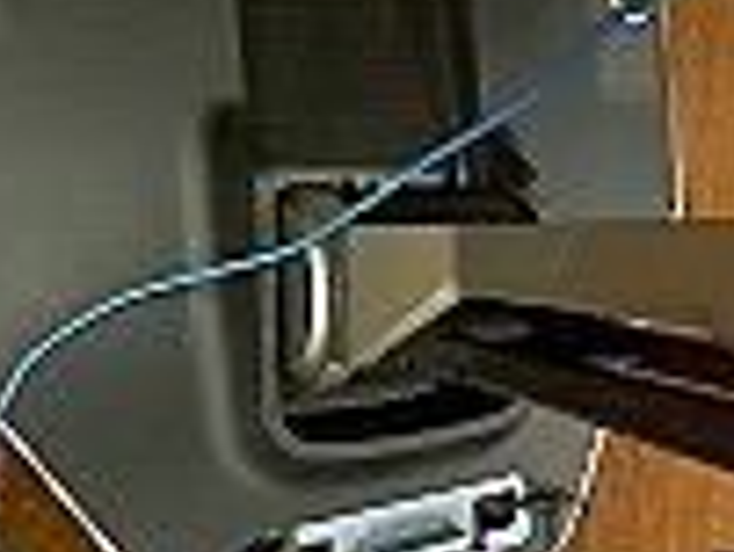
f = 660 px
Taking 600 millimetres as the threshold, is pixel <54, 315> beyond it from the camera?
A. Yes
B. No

B

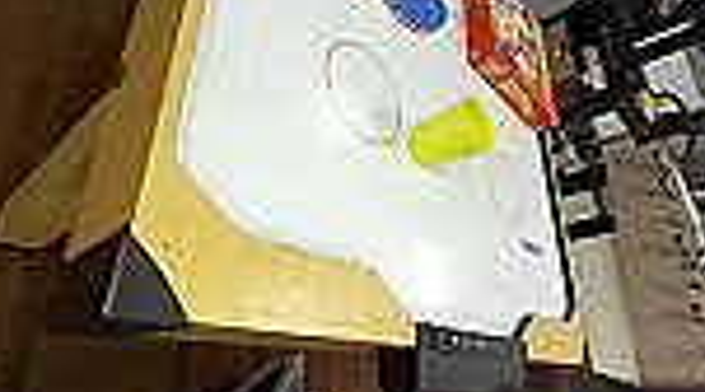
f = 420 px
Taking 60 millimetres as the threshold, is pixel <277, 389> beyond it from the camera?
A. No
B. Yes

B

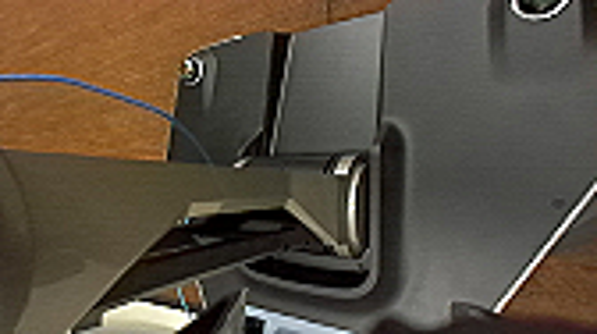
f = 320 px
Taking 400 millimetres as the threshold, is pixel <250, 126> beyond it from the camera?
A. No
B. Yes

B

